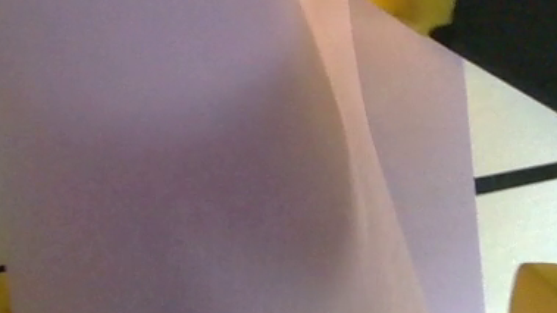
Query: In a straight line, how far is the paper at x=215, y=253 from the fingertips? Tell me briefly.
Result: Distance is 1.3 centimeters.
